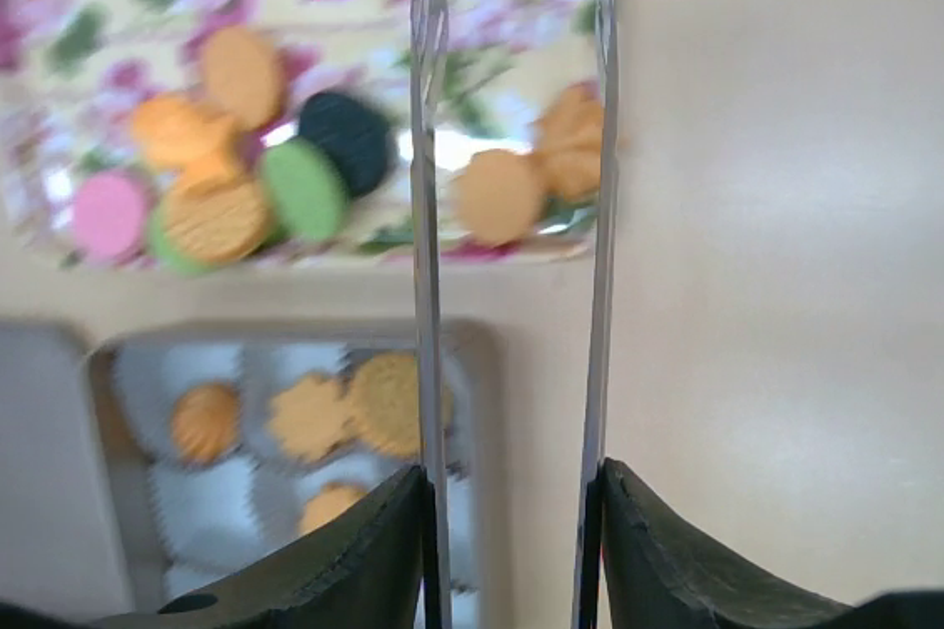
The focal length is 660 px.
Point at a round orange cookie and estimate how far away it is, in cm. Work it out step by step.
Location: (497, 189)
Edges: (484, 153), (513, 238)
Size in pixels = sqrt((513 - 484)^2 + (238 - 153)^2) = 90 px
True size ≈ 3.7 cm
Depth = focal length * true size / size in pixels = 660 * 3.7 / 90 = 27.1 cm
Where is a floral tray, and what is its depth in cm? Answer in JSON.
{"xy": [87, 54], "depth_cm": 30.8}
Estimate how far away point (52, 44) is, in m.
0.310
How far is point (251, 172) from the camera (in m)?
0.295
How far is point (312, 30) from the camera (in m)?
0.286
